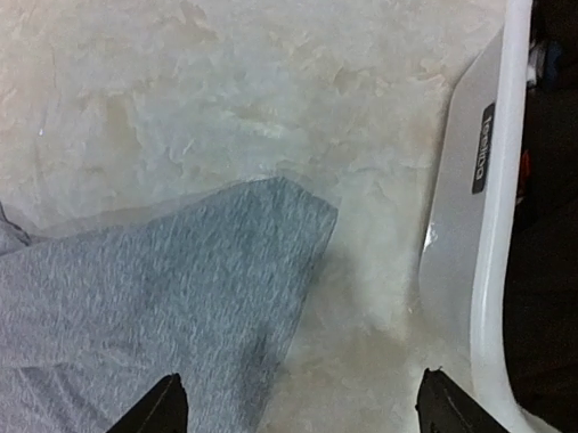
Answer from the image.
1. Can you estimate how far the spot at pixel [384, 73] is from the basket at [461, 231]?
approximately 14.9 cm
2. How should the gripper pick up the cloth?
Pinch its upper right corner and lift gently.
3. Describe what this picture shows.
A piece of grey fabric lies on a pale, marbled surface beside a whitish plastic bin with dark contents, with two black gripper tips at the bottom edge.
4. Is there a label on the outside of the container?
Yes, a small dark one.
